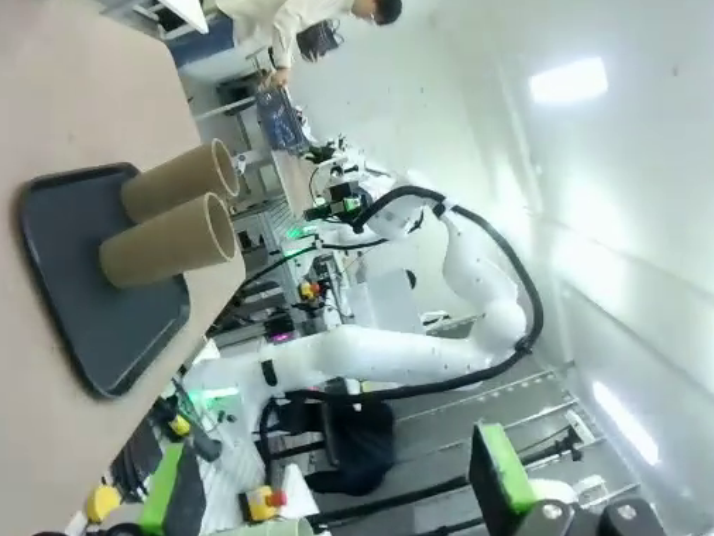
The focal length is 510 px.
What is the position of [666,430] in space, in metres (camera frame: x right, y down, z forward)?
(1.922, 1.010, 2.654)

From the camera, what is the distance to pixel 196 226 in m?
0.550

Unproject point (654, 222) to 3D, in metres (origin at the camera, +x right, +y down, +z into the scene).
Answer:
(1.575, -0.239, 2.390)

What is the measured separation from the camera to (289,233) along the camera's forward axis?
2.695 meters

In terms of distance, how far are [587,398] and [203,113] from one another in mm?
3961

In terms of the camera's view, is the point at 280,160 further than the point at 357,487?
No

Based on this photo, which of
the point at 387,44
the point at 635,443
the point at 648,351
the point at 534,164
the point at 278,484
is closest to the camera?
the point at 278,484

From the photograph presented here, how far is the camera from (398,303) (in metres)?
2.562

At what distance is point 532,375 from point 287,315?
2622 mm

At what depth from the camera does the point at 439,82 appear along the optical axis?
15.017 feet

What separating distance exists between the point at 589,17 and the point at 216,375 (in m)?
2.535

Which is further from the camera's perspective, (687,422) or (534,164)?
(534,164)

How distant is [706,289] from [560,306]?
2.074 m

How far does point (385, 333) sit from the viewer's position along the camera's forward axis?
3.333ft

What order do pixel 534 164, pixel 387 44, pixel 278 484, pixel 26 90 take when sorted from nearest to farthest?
1. pixel 26 90
2. pixel 278 484
3. pixel 534 164
4. pixel 387 44

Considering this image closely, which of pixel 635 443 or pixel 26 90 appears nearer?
pixel 26 90

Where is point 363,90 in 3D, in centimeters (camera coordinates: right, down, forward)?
(6.4, -167.0, 463.5)

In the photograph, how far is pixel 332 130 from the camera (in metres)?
4.753

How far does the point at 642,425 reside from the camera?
9.713 feet

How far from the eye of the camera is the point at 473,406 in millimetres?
4191

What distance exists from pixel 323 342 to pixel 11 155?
71.3cm

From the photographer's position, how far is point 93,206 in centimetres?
58.9

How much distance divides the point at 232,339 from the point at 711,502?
2.882 metres
